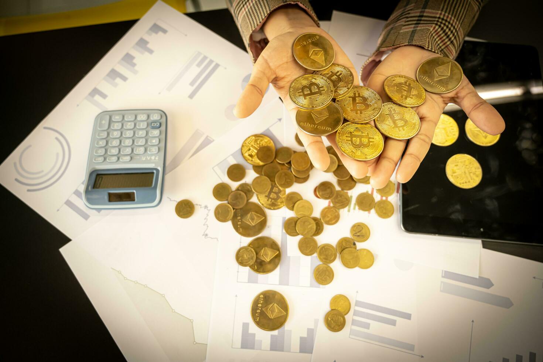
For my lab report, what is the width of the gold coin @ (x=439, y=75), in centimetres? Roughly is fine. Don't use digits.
Four centimetres
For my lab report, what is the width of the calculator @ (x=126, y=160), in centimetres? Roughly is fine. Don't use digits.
Eight centimetres
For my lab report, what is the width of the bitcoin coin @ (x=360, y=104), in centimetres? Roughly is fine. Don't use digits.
Four centimetres
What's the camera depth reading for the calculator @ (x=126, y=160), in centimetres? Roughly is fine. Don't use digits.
Thirty-eight centimetres
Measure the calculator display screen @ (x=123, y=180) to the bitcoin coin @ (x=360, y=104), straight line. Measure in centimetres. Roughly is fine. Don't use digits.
Twenty-four centimetres
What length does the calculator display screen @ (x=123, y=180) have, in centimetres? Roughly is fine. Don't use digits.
Six centimetres
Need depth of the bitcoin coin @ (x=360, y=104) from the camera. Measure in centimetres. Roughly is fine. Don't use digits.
Thirty-four centimetres
